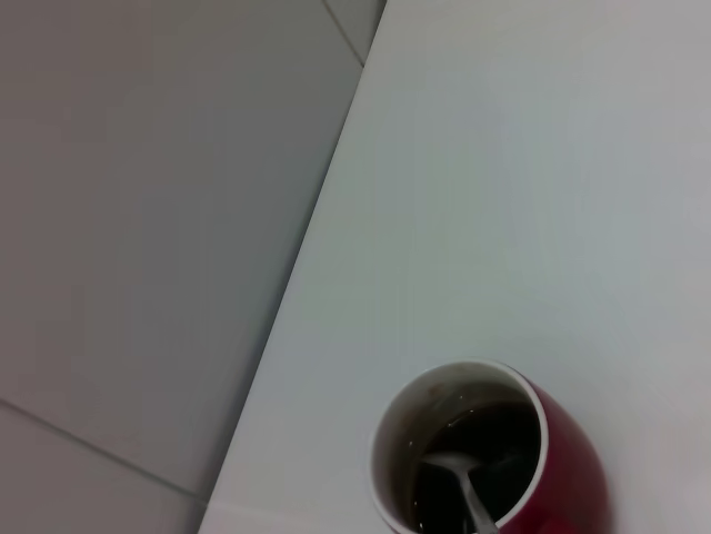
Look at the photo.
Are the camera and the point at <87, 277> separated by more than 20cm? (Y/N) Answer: Y
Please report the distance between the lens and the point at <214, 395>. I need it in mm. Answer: 457mm
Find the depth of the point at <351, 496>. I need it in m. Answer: 0.388m
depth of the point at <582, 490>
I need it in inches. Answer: 11.7in
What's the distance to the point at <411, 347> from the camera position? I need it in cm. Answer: 42.1cm
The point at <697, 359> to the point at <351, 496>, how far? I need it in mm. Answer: 195mm
